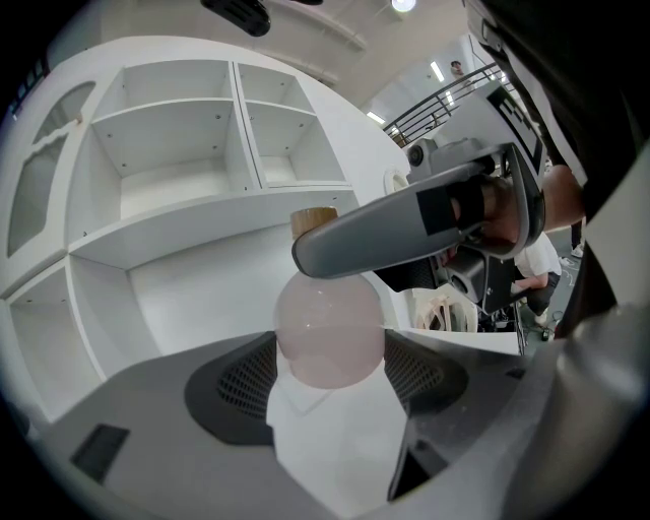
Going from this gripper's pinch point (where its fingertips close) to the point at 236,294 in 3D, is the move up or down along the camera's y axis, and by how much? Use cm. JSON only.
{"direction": "down", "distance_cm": 6.2}

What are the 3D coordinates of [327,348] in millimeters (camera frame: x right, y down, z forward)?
(0, 48, 75)

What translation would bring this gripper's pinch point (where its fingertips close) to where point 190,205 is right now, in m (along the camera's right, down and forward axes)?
(-0.239, -0.142, 0.091)

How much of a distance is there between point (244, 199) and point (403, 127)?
18.453 ft

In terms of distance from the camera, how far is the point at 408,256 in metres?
0.061

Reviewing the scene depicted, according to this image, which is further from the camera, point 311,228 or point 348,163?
point 348,163

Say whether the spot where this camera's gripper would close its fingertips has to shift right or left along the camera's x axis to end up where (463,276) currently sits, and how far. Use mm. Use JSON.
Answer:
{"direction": "right", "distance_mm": 77}

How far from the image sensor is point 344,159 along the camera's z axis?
2.907 ft

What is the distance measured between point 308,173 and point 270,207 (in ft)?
0.966

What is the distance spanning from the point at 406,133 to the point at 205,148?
5444 mm

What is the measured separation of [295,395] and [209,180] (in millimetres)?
726

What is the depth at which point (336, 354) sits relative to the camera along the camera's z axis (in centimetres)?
7.5

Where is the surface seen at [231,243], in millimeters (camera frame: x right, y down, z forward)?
(-317, -49, 456)

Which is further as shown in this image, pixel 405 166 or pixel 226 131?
pixel 405 166

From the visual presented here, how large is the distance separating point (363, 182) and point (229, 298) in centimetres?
99.2

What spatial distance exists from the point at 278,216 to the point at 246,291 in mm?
266

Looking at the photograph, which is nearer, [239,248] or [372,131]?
[239,248]

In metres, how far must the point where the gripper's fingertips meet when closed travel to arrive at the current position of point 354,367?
0.035

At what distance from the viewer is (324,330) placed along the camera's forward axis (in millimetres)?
74

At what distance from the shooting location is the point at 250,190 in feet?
0.891

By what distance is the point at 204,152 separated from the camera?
387 mm

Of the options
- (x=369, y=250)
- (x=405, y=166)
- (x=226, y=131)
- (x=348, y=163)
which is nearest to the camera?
(x=369, y=250)

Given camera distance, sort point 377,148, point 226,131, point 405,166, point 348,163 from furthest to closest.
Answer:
point 405,166
point 377,148
point 348,163
point 226,131

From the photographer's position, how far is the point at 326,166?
1.594 ft

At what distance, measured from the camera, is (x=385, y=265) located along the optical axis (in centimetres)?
6.7

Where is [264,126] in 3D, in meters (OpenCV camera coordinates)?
(-0.212, -0.445, 0.402)

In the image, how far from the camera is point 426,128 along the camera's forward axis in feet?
9.229
